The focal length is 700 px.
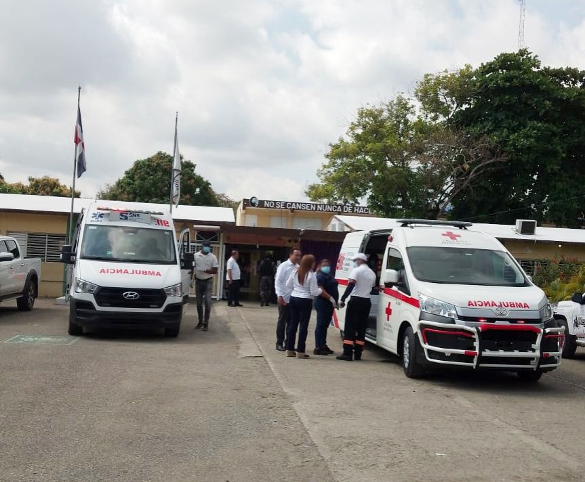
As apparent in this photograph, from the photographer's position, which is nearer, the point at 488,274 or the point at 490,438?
the point at 490,438

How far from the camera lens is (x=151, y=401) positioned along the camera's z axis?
7707mm

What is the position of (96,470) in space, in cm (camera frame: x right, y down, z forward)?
(-146, 171, 523)

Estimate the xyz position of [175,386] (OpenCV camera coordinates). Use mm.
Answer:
(-1431, 1785, 8625)

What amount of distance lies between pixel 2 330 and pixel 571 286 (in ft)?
45.6

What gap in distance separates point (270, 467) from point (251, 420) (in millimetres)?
1542

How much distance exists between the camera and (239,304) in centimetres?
2419

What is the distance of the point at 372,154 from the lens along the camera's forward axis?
1449 inches

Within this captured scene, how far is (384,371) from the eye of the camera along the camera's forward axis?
10.6 meters

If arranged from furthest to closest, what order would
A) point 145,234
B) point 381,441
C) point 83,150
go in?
1. point 83,150
2. point 145,234
3. point 381,441

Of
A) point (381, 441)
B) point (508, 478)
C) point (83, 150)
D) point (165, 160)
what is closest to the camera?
point (508, 478)

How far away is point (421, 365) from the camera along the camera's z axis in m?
9.61

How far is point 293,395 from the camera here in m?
8.36

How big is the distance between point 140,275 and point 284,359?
3.41 m

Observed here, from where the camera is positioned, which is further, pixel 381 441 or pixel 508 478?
pixel 381 441

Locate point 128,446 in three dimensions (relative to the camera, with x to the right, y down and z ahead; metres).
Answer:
(-1.38, 1.73, 5.91)

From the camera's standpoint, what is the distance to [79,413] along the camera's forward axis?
699 cm

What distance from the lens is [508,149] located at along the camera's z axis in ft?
109

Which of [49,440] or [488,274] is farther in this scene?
[488,274]

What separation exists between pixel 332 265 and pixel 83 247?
15.2 metres

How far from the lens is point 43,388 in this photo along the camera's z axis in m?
8.07

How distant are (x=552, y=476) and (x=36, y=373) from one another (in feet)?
20.9

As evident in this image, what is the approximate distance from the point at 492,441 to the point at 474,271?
4.33 m
